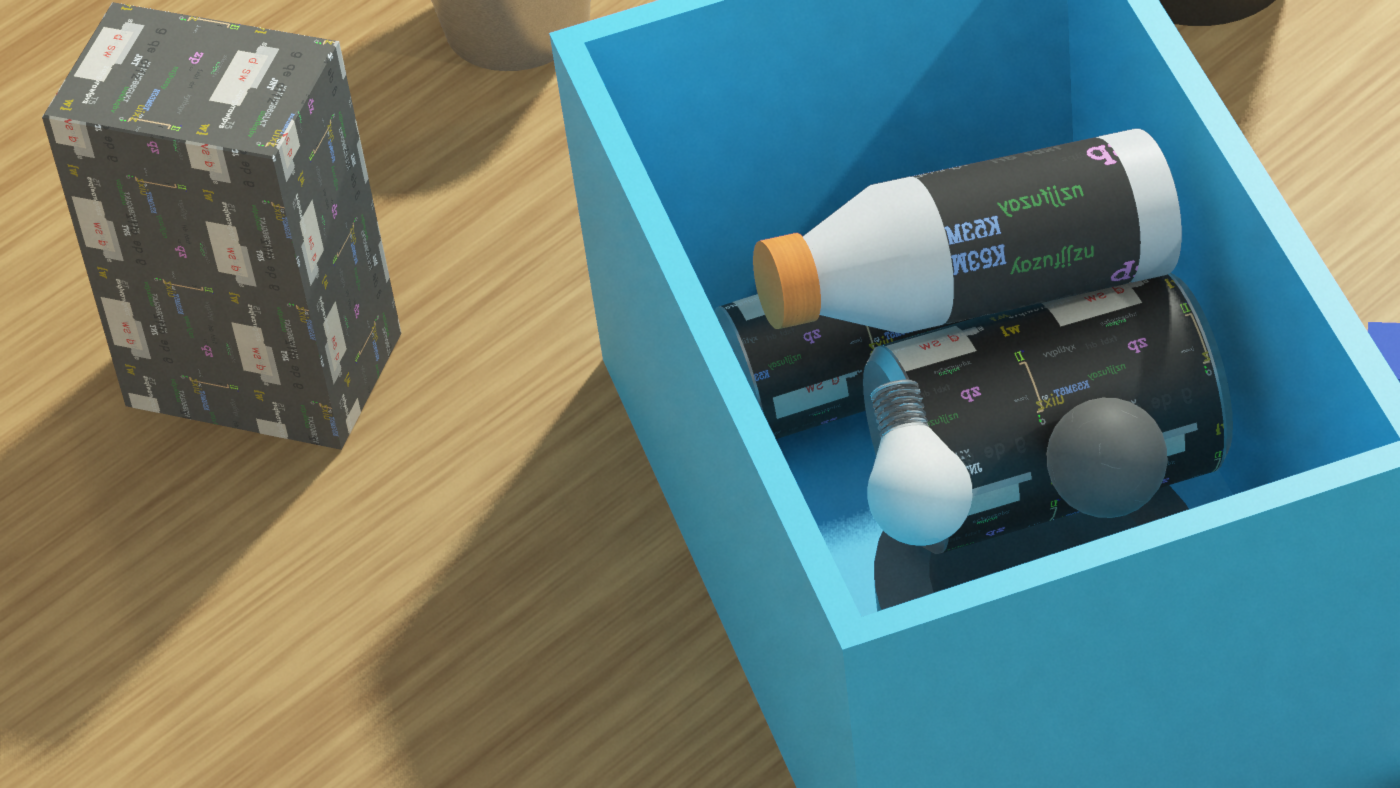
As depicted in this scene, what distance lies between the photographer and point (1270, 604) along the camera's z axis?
1.354 meters

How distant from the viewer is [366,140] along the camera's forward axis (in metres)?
1.713

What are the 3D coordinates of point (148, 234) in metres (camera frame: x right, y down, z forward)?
(-0.200, -0.058, 1.543)

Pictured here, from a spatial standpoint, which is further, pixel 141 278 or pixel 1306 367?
pixel 141 278

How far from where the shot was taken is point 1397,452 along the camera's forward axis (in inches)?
52.37

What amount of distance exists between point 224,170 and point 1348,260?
1.416 ft

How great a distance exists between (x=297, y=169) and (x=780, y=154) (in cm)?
18.0

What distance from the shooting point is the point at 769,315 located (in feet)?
4.666

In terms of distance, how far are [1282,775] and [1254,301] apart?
160 mm

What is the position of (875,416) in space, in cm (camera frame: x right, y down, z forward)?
(6.1, 0.8, 147.0)

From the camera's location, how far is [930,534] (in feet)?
4.572

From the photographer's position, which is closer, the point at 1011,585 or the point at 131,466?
the point at 1011,585

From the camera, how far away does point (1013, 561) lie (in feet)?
4.999

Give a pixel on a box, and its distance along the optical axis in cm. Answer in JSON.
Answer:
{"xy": [226, 222], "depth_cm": 152.2}

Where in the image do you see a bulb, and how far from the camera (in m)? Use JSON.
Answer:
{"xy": [914, 471], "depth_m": 1.389}

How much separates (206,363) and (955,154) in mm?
290

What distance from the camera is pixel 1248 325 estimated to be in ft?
4.783

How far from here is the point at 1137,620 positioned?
4.387ft

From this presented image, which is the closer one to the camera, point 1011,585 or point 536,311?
point 1011,585
